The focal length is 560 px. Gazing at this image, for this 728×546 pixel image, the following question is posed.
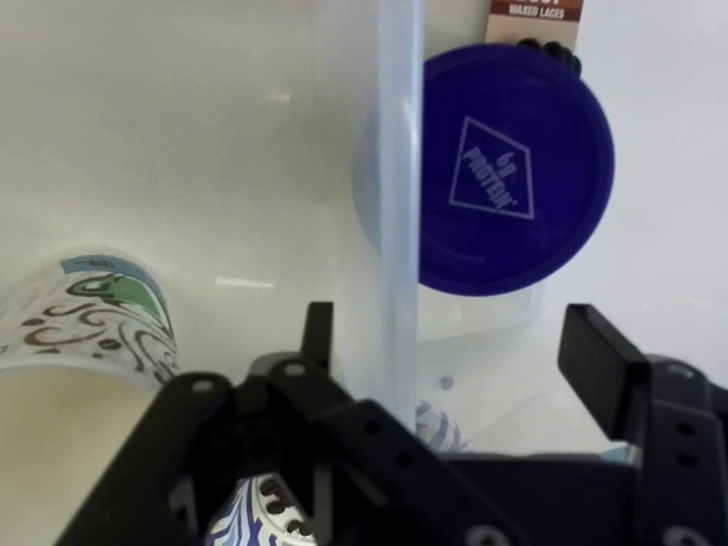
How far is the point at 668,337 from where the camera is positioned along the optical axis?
374mm

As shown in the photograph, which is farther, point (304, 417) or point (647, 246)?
point (647, 246)

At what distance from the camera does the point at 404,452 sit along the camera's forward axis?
8.9cm

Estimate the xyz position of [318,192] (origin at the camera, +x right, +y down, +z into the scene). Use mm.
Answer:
(-21, -38, 258)

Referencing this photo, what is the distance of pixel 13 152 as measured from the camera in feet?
0.698

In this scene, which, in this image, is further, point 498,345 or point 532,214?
point 498,345

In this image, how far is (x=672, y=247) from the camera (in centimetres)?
34.1

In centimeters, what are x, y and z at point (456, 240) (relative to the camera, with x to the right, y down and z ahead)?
(3.1, -1.1, 18.7)

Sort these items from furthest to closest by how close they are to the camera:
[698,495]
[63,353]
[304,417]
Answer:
[63,353]
[304,417]
[698,495]

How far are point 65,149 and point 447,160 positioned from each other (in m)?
0.151

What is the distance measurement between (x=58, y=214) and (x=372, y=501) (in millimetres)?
201

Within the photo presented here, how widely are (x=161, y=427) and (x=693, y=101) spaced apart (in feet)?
1.032

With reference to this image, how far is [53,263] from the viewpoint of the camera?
231 millimetres

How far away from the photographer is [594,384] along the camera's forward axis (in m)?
0.146

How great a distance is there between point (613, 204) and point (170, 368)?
10.00 inches

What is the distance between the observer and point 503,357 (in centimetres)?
34.0

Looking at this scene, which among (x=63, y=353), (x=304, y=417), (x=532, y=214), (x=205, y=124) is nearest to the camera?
(x=304, y=417)

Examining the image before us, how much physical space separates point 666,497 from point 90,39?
0.226 meters

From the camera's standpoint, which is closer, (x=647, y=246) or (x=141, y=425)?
(x=141, y=425)

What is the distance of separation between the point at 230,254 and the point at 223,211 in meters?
0.021

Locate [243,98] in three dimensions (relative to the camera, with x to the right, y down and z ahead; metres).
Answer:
(-0.050, -0.073, 0.231)

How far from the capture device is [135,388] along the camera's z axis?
0.147 m

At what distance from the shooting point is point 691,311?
1.216 ft
